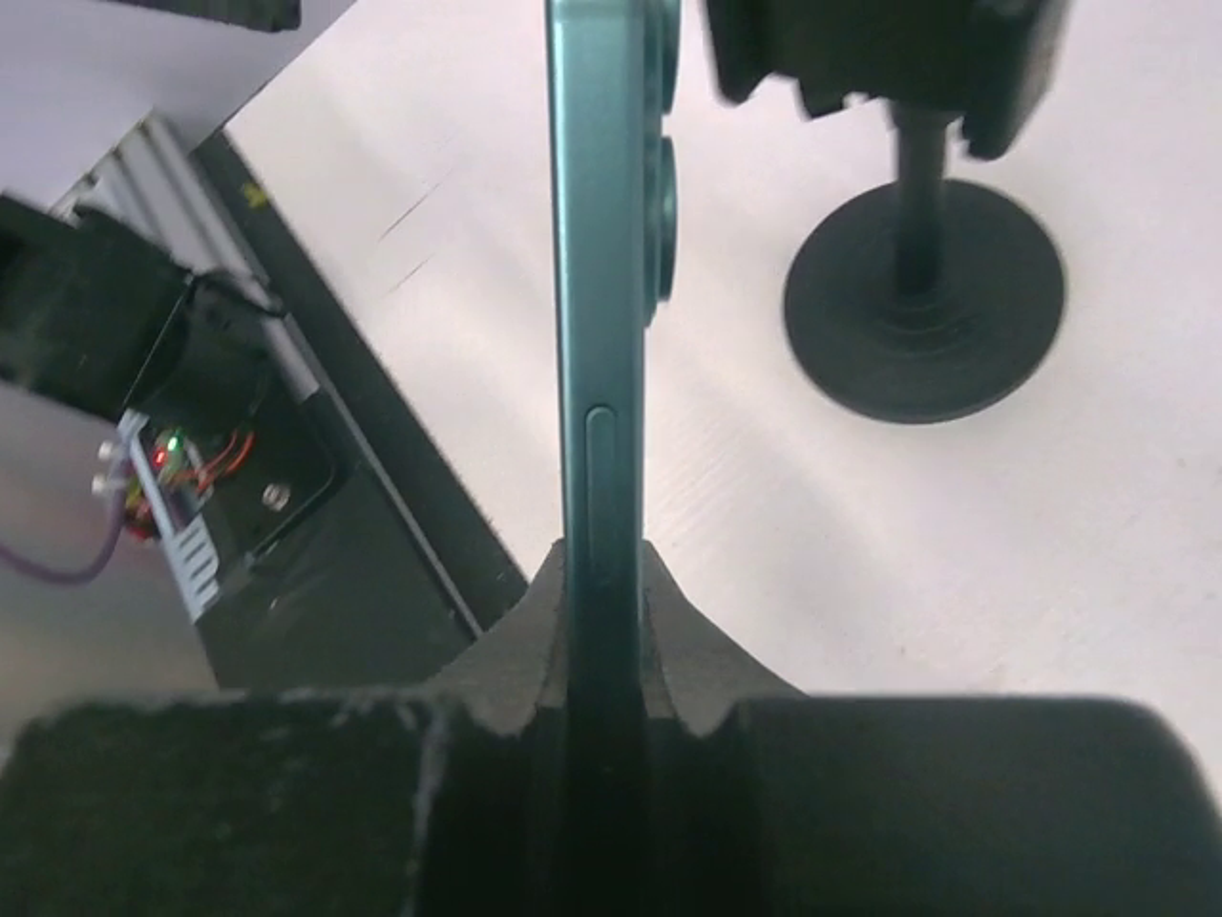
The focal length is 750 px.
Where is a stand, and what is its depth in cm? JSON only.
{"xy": [927, 291], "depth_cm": 30.4}
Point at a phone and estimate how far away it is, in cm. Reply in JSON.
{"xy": [613, 48], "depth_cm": 5.9}
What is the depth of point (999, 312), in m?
0.296
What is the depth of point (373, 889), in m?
0.029
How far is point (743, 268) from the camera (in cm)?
35.8
